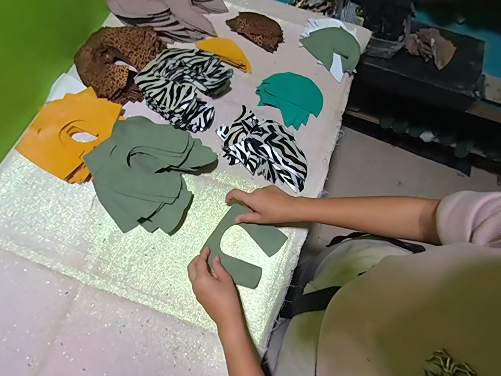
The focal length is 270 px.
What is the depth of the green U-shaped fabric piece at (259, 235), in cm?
50.0
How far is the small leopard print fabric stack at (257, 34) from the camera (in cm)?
66.2
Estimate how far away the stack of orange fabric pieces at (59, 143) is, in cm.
54.9
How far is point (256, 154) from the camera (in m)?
0.516
